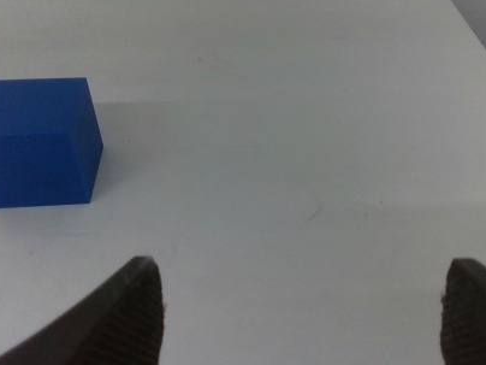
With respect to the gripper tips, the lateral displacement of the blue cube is 12.9 cm to the left.
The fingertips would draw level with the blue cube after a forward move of 15.8 cm.
